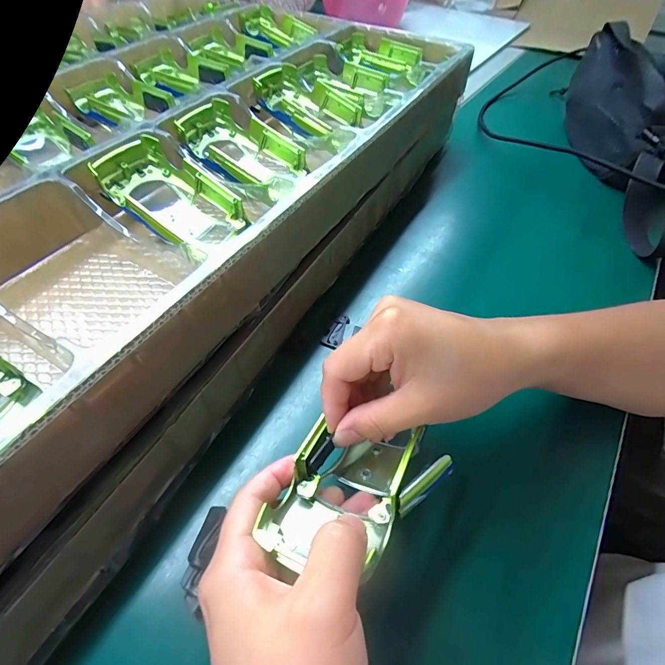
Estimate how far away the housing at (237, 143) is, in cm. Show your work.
Opposite edges: (193, 108), (295, 177)
Actual span ~ 9.8 cm
Span in pixels = sqrt((295 - 193)**2 + (177 - 108)**2) = 123 px
Focal length ~ 380 px
Depth = focal length * actual span / span in pixels = 380 * 9.8 / 123 = 30.3 cm
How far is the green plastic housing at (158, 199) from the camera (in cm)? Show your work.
Opposite edges: (114, 148), (227, 239)
Actual span ~ 10.2 cm
Span in pixels = sqrt((227 - 114)**2 + (239 - 148)**2) = 145 px
Depth = focal length * actual span / span in pixels = 380 * 10.2 / 145 = 26.7 cm
